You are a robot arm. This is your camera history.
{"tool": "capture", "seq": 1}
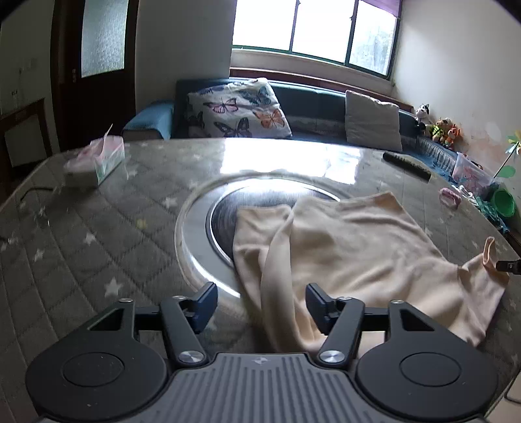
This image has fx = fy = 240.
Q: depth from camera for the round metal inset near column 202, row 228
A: Somewhere near 0.31 meters.
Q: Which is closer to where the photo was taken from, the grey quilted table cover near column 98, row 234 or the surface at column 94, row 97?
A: The grey quilted table cover near column 98, row 234, it seems.
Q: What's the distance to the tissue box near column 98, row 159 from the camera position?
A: Somewhere near 0.34 meters.
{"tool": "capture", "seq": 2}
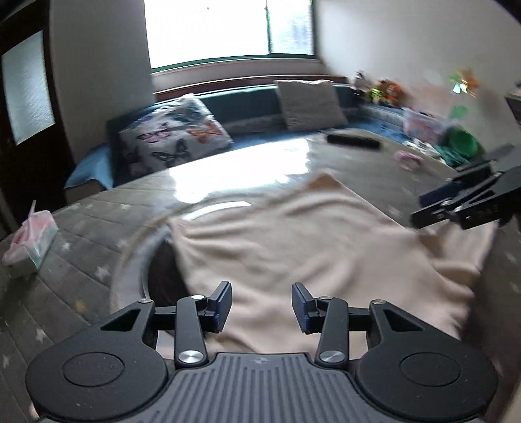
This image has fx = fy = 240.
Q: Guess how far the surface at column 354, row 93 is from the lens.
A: Depth: 2.04 meters.
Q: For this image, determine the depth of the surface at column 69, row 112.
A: Maybe 1.22 meters.
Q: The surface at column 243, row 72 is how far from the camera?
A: Approximately 2.19 meters.
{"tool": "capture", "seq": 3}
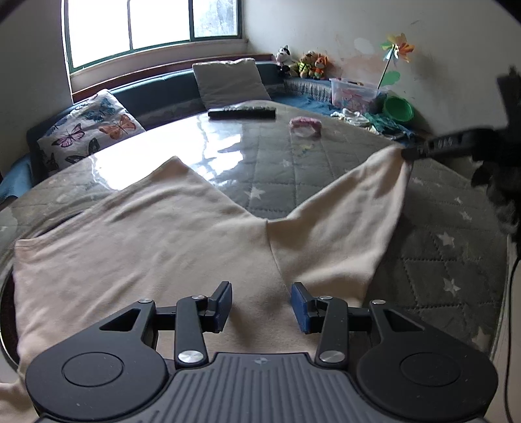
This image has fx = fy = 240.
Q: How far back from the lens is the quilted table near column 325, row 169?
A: About 0.32 meters from the camera.
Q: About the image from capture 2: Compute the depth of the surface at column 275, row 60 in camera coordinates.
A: 2.26 meters.
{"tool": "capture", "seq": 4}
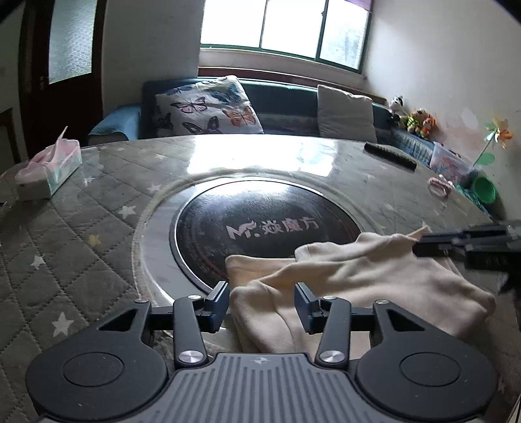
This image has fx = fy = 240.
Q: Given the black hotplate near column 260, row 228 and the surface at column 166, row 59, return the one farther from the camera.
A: That would be the surface at column 166, row 59.
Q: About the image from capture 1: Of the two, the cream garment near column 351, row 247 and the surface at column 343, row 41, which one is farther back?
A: The surface at column 343, row 41 is farther.
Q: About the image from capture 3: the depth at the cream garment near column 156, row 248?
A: The camera is 0.21 meters from the cream garment near column 156, row 248.
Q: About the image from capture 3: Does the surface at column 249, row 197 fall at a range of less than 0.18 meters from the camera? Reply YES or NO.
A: NO
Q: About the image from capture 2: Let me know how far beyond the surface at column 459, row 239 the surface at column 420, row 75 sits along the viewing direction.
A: Approximately 1.19 meters.
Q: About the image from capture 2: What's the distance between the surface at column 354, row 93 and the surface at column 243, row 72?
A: Straight line: 1.18 meters.
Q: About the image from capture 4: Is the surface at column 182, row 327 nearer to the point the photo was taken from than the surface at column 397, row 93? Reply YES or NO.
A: YES
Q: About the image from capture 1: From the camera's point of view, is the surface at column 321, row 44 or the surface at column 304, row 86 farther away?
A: It would be the surface at column 321, row 44.
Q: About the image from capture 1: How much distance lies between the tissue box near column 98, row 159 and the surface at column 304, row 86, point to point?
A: approx 1.93 meters
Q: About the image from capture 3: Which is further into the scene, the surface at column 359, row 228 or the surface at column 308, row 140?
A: The surface at column 308, row 140 lies farther out.
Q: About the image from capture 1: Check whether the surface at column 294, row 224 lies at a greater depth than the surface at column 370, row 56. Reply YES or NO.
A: NO
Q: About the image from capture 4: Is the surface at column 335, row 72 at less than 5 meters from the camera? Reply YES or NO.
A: YES
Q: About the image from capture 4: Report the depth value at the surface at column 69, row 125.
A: Looks like 1.44 meters.
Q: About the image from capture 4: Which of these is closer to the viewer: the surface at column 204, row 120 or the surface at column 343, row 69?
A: The nearer one is the surface at column 204, row 120.
